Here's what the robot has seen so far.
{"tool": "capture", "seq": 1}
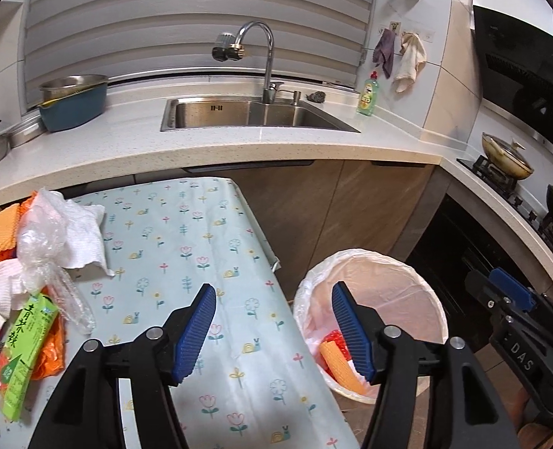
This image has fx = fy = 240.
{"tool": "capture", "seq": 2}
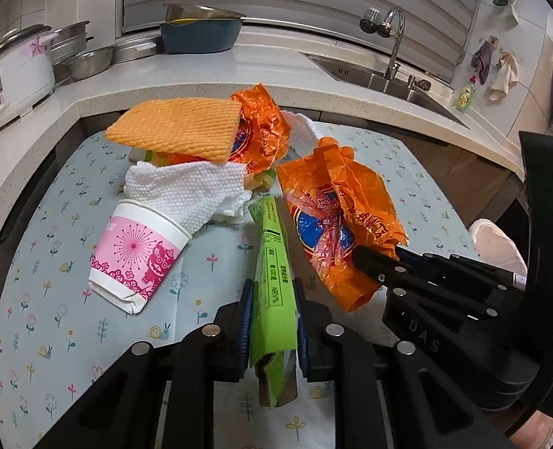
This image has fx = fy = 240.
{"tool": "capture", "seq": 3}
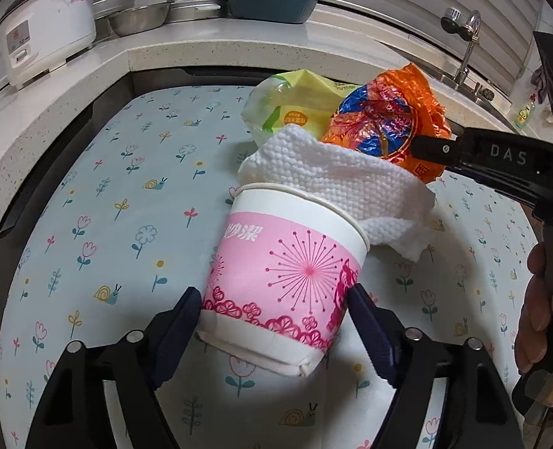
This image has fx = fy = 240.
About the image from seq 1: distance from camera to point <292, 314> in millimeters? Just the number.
276
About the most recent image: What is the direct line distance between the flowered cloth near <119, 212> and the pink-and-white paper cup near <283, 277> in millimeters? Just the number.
142
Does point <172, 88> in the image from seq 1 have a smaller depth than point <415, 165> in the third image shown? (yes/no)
no
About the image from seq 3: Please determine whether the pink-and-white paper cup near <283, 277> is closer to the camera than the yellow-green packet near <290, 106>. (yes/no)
yes
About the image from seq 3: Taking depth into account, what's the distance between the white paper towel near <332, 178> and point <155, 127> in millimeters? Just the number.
216
